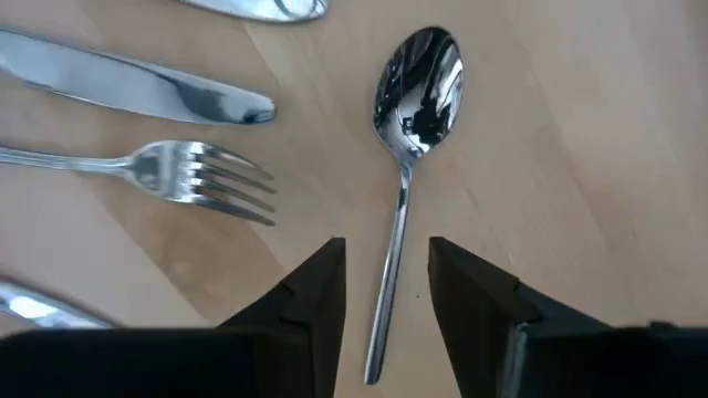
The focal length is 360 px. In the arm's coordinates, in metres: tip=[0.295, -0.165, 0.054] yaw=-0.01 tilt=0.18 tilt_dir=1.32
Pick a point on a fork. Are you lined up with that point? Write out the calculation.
Fork: at (166, 167)
Where the gripper would land: (370, 210)
Gap right in the picture ≈ -0.089 m
Gap up in the picture ≈ 0.021 m
Picture right, in the arm's axes = (cos(yaw), sin(yaw)) = (cos(-0.01), sin(-0.01)) = (1.000, -0.010)
Picture up, in the arm's axes = (-sin(yaw), cos(yaw)) = (0.010, 1.000)
Move = gap right * picture right + gap up * picture up = -0.089 * (1.000, -0.010) + 0.021 * (0.010, 1.000) = (-0.089, 0.022) m
Target = tip + move = (0.295, -0.165) + (-0.089, 0.022) = (0.206, -0.143) m
Distance to move = sqrt((-0.089)^2 + 0.022^2) = 0.092 m
Lined up (within 0.02 m)? 0.092 >= 0.02, so no
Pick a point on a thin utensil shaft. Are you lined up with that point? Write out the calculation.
Thin utensil shaft: at (384, 305)
Where the gripper would land: (370, 210)
Gap right in the picture ≈ 0.007 m
Gap up in the picture ≈ -0.050 m
Picture right, in the arm's axes = (cos(yaw), sin(yaw)) = (cos(-0.01), sin(-0.01)) = (1.000, -0.010)
Picture up, in the arm's axes = (-sin(yaw), cos(yaw)) = (0.010, 1.000)
Move = gap right * picture right + gap up * picture up = 0.007 * (1.000, -0.010) + (-0.050) * (0.010, 1.000) = (0.007, -0.050) m
Target = tip + move = (0.295, -0.165) + (0.007, -0.050) = (0.302, -0.215) m
Distance to move = sqrt(0.007^2 + (-0.050)^2) = 0.050 m
Lined up (within 0.02 m)? 0.050 >= 0.02, so no
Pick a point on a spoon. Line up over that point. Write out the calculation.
Spoon: at (418, 95)
Where the gripper would land: (370, 210)
Gap right in the picture ≈ 0.017 m
Gap up in the picture ≈ 0.051 m
Picture right, in the arm's axes = (cos(yaw), sin(yaw)) = (cos(-0.01), sin(-0.01)) = (1.000, -0.010)
Picture up, in the arm's axes = (-sin(yaw), cos(yaw)) = (0.010, 1.000)
Move = gap right * picture right + gap up * picture up = 0.017 * (1.000, -0.010) + 0.051 * (0.010, 1.000) = (0.018, 0.051) m
Target = tip + move = (0.295, -0.165) + (0.018, 0.051) = (0.313, -0.114) m
Distance to move = sqrt(0.018^2 + 0.051^2) = 0.054 m
Lined up before the move (within 0.02 m)? 0.054 >= 0.02, so no
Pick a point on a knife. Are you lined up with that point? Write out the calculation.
Knife: at (116, 82)
Where the gripper would land: (370, 210)
Gap right in the picture ≈ -0.106 m
Gap up in the picture ≈ 0.057 m
Picture right, in the arm's axes = (cos(yaw), sin(yaw)) = (cos(-0.01), sin(-0.01)) = (1.000, -0.010)
Picture up, in the arm's axes = (-sin(yaw), cos(yaw)) = (0.010, 1.000)
Move = gap right * picture right + gap up * picture up = -0.106 * (1.000, -0.010) + 0.057 * (0.010, 1.000) = (-0.105, 0.058) m
Target = tip + move = (0.295, -0.165) + (-0.105, 0.058) = (0.190, -0.107) m
Distance to move = sqrt((-0.105)^2 + 0.058^2) = 0.120 m
Lined up (within 0.02 m)? 0.120 >= 0.02, so no
